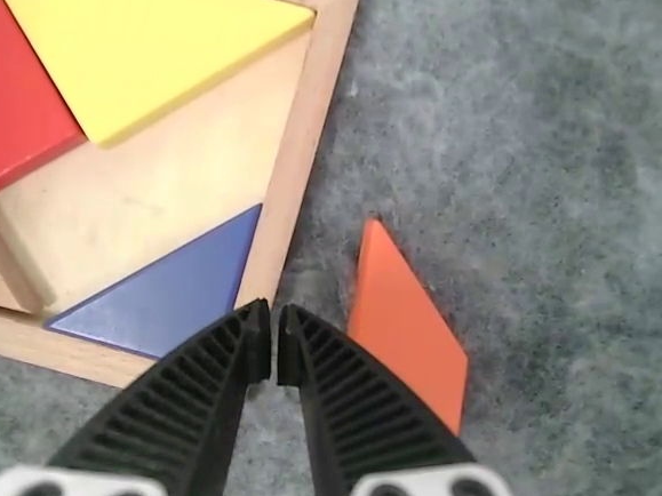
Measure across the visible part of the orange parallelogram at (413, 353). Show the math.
Real size: about 5.2 cm
Opposite edges: (357, 267), (460, 424)
Size in the image = sqrt((460 - 357)^2 + (424 - 267)^2) = 188 px
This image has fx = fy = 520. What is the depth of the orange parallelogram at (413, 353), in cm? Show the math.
Depth = focal length * real size / size in the image = 520 * 5.2 / 188 = 14.4 cm
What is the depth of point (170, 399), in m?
0.095
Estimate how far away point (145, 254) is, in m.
0.151
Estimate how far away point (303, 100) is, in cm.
14.2
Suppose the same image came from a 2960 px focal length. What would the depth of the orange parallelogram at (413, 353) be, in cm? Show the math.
Depth = focal length * real size / size in the image = 2960 * 5.2 / 188 = 81.9 cm
